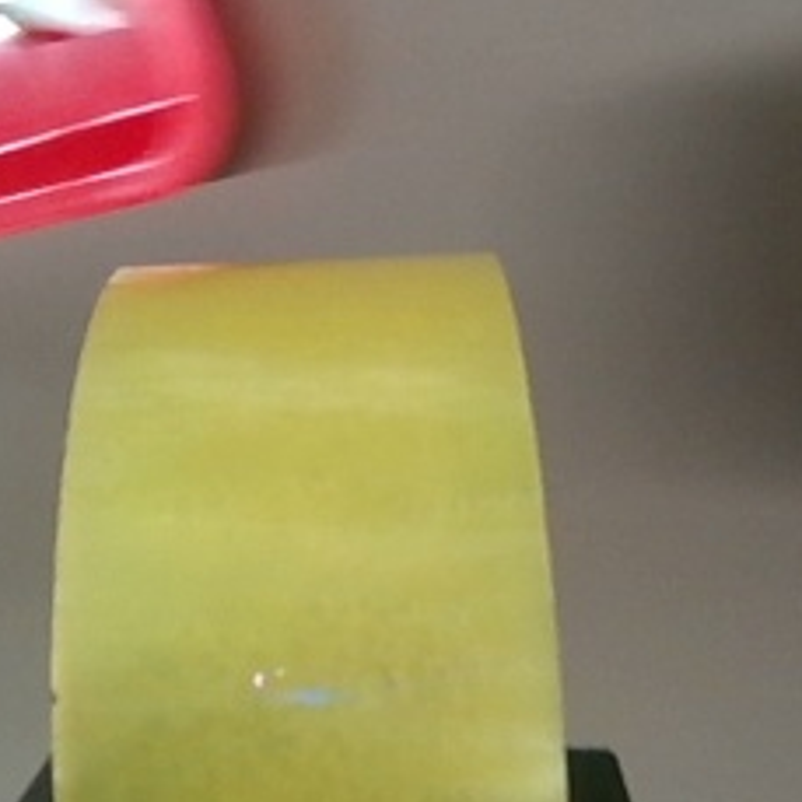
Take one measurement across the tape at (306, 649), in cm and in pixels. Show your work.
True size ≈ 5.0 cm
Opposite edges: (58, 717), (558, 691)
Size in pixels = sqrt((558 - 58)^2 + (717 - 691)^2) = 501 px
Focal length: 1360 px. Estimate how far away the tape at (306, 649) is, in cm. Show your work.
Depth = focal length * true size / size in pixels = 1360 * 5.0 / 501 = 13.6 cm
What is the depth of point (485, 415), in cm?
15.1
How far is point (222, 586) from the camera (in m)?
0.14
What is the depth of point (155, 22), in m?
0.39
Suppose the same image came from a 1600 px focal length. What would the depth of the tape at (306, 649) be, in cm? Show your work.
Depth = focal length * true size / size in pixels = 1600 * 5.0 / 501 = 16.0 cm
